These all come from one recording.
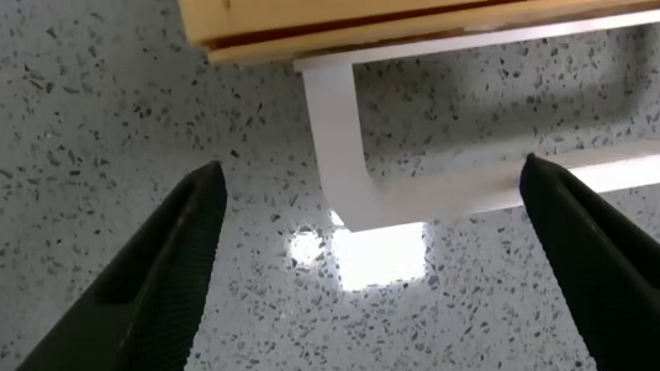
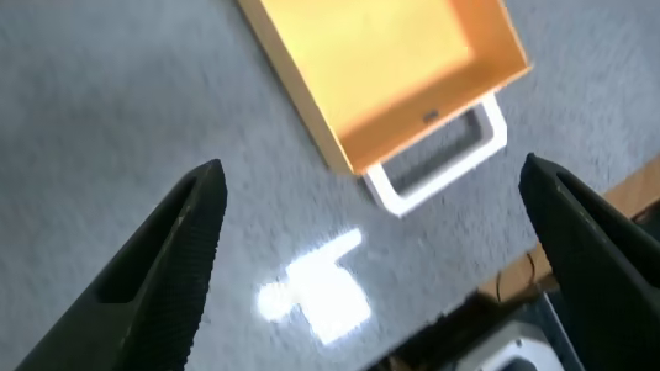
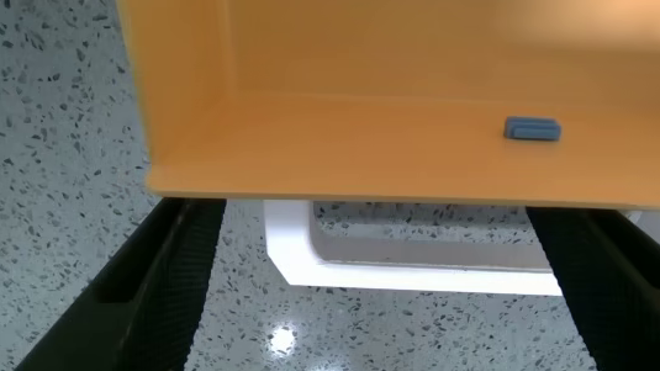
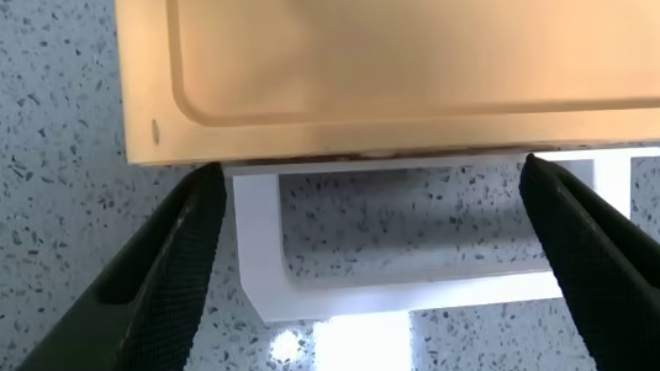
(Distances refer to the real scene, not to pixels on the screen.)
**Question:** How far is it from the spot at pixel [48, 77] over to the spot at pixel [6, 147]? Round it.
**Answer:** Around 3 centimetres

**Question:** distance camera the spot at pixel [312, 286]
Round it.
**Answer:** Around 14 centimetres

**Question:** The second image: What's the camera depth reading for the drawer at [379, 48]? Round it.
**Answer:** Around 37 centimetres

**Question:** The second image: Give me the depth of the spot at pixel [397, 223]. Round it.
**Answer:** Around 38 centimetres

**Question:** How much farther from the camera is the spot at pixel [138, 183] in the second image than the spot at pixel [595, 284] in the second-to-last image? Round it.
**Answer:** 23 centimetres

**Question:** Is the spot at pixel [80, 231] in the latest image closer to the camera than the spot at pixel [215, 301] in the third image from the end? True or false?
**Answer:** True

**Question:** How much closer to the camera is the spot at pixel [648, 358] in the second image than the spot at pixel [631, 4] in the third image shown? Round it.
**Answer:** 5 centimetres

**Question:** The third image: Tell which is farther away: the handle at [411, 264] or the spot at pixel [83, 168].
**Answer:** The spot at pixel [83, 168]

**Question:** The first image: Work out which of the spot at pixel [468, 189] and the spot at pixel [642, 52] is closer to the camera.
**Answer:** The spot at pixel [468, 189]

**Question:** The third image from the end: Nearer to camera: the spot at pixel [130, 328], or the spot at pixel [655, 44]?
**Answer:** The spot at pixel [130, 328]

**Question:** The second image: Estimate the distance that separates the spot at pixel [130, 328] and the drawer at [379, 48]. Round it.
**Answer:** Around 35 centimetres

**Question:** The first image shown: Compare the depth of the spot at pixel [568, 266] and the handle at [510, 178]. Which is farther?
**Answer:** The handle at [510, 178]

